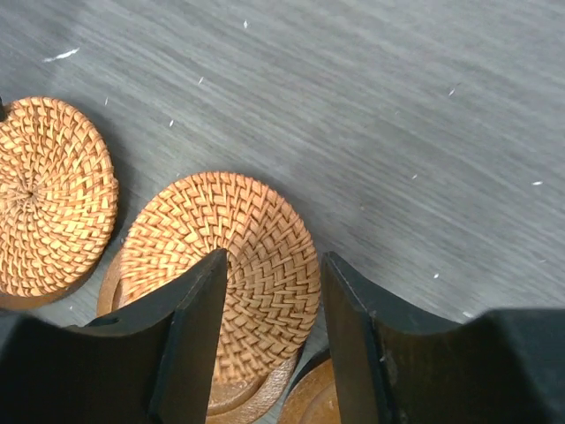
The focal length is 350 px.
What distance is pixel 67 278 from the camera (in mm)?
180

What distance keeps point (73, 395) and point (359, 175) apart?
0.14m

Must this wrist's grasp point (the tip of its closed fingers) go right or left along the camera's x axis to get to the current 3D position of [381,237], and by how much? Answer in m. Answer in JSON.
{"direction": "right", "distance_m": 0.051}

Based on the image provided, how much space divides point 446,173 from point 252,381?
0.435 ft

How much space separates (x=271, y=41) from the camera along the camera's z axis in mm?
171

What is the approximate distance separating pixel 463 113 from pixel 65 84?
8.35 inches

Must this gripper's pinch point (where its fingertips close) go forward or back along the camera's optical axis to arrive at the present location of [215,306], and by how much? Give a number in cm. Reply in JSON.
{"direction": "back", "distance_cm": 3.0}

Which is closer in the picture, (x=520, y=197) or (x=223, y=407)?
(x=520, y=197)

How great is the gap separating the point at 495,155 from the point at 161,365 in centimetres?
15.5

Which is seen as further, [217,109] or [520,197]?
[217,109]

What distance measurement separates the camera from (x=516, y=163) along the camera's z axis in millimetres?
148

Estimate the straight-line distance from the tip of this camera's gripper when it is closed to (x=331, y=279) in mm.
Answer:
40

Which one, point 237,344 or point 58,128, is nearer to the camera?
point 237,344

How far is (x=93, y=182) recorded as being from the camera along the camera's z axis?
0.18 metres

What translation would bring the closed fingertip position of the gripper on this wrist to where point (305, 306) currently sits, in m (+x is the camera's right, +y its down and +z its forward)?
(0.014, 0.021, 0.002)

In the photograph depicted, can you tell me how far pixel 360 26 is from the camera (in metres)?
0.16

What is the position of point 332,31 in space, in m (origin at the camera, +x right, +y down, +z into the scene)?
(0.026, -0.088, 0.165)

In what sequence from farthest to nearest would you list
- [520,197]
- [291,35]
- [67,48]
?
[67,48] > [291,35] > [520,197]

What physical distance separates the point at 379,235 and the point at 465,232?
0.123 feet

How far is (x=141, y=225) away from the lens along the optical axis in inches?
6.66

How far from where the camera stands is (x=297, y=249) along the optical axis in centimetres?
15.0

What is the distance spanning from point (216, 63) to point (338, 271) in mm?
128

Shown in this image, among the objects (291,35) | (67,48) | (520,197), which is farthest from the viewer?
(67,48)

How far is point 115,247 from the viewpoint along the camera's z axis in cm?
19.3

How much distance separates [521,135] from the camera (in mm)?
148

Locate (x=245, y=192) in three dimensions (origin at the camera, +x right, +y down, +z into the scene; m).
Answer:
(-0.014, -0.011, 0.155)

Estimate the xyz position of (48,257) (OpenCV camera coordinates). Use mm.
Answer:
(-122, 22, 182)
